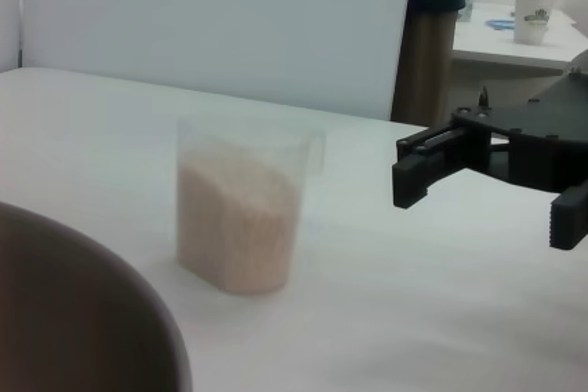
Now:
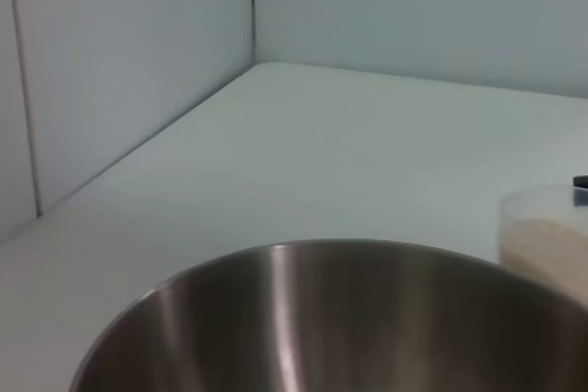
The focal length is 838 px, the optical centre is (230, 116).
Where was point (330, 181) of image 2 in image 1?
[54, 151]
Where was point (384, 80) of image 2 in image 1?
[148, 88]
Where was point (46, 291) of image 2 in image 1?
out of view
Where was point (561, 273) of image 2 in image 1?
[228, 182]
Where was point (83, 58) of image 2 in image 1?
out of view
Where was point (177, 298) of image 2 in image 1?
out of view
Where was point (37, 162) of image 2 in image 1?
out of view
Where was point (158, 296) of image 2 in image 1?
out of view
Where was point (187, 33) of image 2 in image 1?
out of view
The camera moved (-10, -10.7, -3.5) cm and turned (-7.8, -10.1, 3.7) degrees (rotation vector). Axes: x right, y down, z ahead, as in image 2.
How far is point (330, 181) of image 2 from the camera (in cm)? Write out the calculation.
In image 1: (54, 151)
Lens distortion: small
Corrected for the turn = (54, 151) rotated by (7.8, 10.1, -3.7) degrees = (203, 43)
Disparity in y = 43 - 181 = -138 px
Pixels from centre = 43 - 116 = -73 px
Depth = (focal length · move down - pixels from centre · move ahead) / disparity = (838 · (-10.7) - (-73) · (-3.5)) / (-138) = (-8966.6 - 255.5) / (-138) = -9222.1 / (-138) = 66.8 cm
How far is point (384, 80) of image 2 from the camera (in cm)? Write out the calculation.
In image 1: (148, 88)
Lens distortion: small
Corrected for the turn = (148, 88) rotated by (7.8, 10.1, -3.7) degrees = (291, -27)
Disparity in y = -27 - 80 = -107 px
Pixels from centre = -27 - 116 = -143 px
Depth = (focal length · move down - pixels from centre · move ahead) / disparity = (838 · (-10.7) - (-143) · (-3.5)) / (-107) = (-8966.6 - 500.5) / (-107) = -9467.1 / (-107) = 88.5 cm
